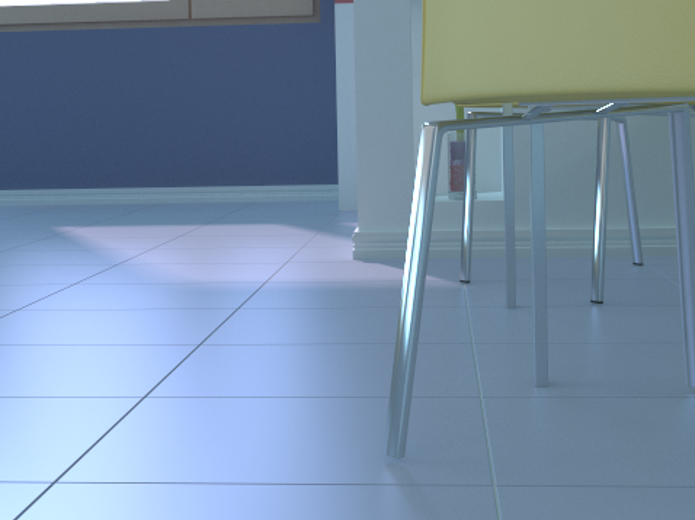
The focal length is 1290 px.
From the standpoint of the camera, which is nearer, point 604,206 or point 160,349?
point 160,349

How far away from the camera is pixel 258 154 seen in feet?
16.9

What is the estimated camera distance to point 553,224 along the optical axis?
2927 mm

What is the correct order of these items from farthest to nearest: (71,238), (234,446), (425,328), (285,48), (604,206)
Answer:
(285,48) → (71,238) → (604,206) → (425,328) → (234,446)

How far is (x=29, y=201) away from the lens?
5.25 meters

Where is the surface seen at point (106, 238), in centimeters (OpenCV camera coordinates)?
(-68, -6, 361)

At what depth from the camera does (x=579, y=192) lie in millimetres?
2917

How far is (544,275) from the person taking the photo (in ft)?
4.99

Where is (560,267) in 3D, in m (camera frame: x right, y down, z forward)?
(0.44, 0.02, 2.72)

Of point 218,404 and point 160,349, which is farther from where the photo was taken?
point 160,349

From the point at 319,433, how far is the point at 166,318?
832 mm

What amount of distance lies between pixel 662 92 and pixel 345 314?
1.19 metres

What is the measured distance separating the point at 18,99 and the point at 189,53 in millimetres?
738

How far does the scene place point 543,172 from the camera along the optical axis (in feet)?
4.94

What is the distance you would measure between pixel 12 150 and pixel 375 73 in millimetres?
2731

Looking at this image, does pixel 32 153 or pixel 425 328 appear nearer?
pixel 425 328

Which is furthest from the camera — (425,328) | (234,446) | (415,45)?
(415,45)

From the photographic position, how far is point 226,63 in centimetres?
514

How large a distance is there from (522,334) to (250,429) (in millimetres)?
658

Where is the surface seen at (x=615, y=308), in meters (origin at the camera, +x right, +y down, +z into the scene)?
(0.44, 0.08, 2.14)

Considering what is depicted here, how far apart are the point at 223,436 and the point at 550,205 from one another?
5.68 ft

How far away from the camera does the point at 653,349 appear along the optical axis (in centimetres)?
176

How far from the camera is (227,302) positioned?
7.49ft
